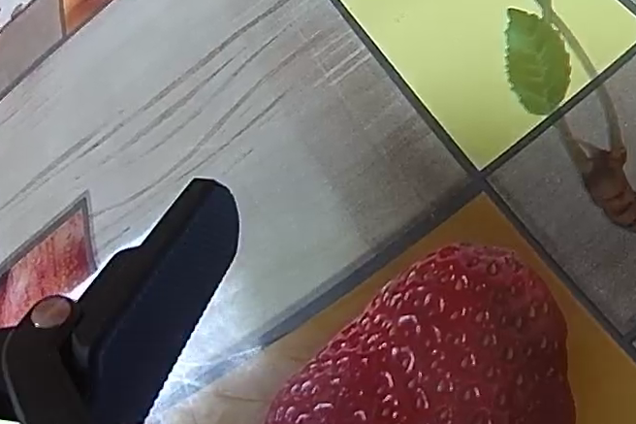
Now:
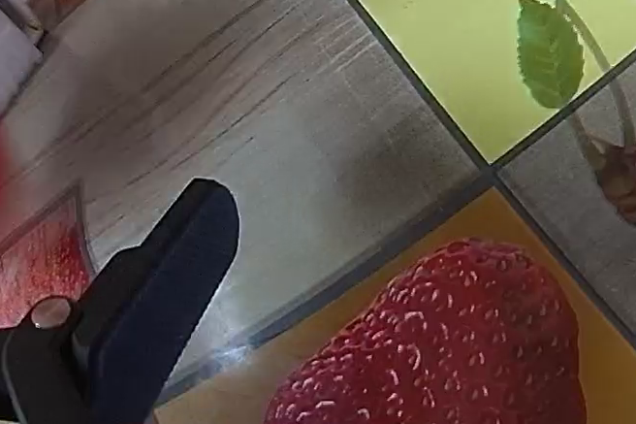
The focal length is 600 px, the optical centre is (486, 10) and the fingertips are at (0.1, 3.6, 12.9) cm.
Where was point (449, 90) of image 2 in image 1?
[439, 100]
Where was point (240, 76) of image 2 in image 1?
[240, 90]
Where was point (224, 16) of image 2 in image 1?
[224, 33]
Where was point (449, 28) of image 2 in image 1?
[439, 40]
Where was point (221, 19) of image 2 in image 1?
[221, 36]
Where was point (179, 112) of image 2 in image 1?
[181, 127]
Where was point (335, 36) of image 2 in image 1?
[331, 50]
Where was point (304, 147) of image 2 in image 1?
[301, 158]
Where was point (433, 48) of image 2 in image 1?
[424, 60]
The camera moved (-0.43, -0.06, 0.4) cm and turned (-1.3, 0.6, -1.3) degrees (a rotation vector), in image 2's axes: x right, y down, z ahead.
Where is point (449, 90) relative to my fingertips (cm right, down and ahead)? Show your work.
In image 1: (439, 100)
Lens distortion: small
With the camera's turn undone = (439, 100) rotated by (1.3, -0.6, 1.3) degrees = (431, 85)
Shift in x = 431 − 449 = -18 px
Pixels from centre = 431 − 486 = -55 px
Depth = (focal length × move right − pixels from centre × move ahead) / shift = (600 × (-0.43) − (-55) × 0.4) / (-18) = (-258 − (-22)) / (-18) = -236 / (-18) = 13.1 cm
Right of the camera = (x − centre x) × depth / focal length = (449 − 486) × 13.1 / 600 = -0.8 cm
Down from the camera = (y − centre y) × depth / focal length = (90 − 10) × 13.1 / 600 = 1.7 cm
Offset = (right, down, depth) − fingertips = (-0.8, 1.7, 13.1) − (0.1, 3.6, 12.9) = (-0.9, -1.9, 0.2) cm
Between the fingers? maybe
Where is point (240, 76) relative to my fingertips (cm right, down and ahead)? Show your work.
In image 1: (240, 90)
Lens distortion: too large to triangulate
Depth by eye ≈ 15.6 cm
Right of the camera ≈ -6.8 cm
Down from the camera ≈ 1.8 cm
Offset = (right, down, depth) − fingertips = (-6.8, 1.8, 15.6) − (0.1, 3.6, 12.9) = (-6.9, -1.8, 2.7) cm
Between the fingers? no
